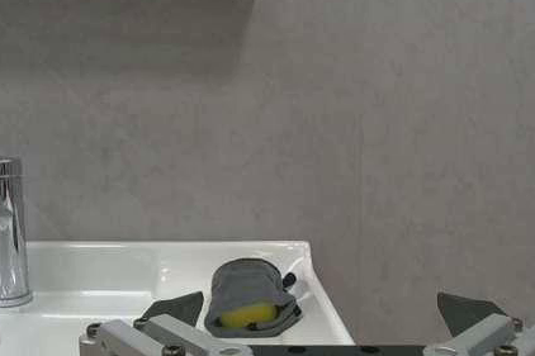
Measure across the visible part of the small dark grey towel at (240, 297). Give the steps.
Physical span ≈ 9.3 cm
Edges: (212, 297), (293, 297)
Span in pixels = 293 − 212 = 81 px
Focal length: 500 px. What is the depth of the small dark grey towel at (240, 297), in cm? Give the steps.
Depth = focal length × physical span / span in pixels = 500 × 9.3 / 81 = 57.4 cm
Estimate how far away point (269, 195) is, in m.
0.75
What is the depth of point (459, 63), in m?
0.77
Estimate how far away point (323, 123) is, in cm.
75.4
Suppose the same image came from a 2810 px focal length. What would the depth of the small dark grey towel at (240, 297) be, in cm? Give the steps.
Depth = focal length × physical span / span in pixels = 2810 × 9.3 / 81 = 322.6 cm
